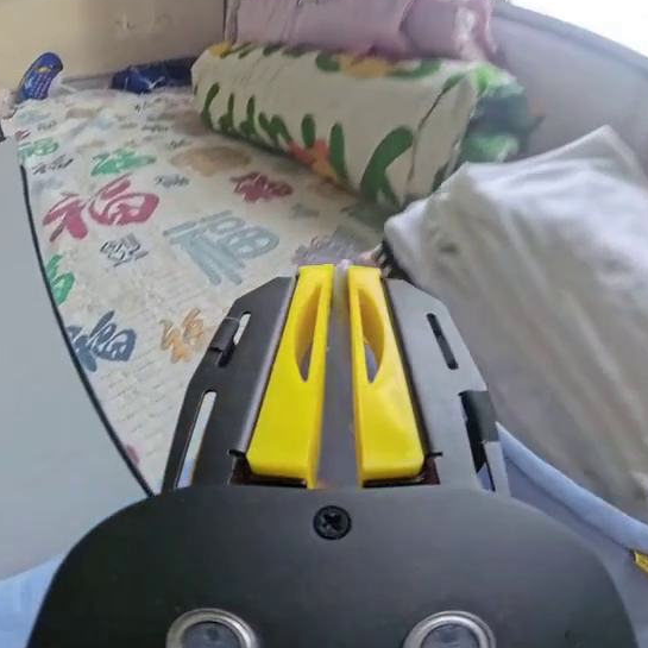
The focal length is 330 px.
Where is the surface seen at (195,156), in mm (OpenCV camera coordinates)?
(-308, -378, 682)

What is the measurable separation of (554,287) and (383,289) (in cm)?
16.7

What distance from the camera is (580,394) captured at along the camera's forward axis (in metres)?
0.19

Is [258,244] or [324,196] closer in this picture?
[258,244]

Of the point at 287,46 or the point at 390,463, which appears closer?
the point at 390,463

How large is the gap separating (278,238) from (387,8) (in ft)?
1.69

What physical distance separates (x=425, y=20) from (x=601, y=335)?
63.4 centimetres

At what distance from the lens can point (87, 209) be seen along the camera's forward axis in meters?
0.46

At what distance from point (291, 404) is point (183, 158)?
0.77m

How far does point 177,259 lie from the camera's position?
43.0cm

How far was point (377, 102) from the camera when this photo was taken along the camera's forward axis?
48.5 centimetres

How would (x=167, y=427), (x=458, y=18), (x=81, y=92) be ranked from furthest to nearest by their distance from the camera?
(x=81, y=92)
(x=458, y=18)
(x=167, y=427)

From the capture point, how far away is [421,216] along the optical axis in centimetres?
26.6

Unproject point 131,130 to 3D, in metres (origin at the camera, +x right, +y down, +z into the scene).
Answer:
(-0.567, -0.524, 0.758)

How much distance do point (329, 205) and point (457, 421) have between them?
23.46 inches

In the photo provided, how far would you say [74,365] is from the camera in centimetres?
28.7

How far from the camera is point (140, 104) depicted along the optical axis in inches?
37.38

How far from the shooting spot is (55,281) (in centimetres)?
35.0

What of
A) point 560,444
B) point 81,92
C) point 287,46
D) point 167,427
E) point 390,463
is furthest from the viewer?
point 81,92

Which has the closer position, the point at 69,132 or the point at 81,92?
the point at 69,132

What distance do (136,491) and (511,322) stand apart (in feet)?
1.03

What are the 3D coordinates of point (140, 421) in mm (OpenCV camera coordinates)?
(-163, 92, 275)

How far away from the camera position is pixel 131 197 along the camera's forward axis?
507 millimetres
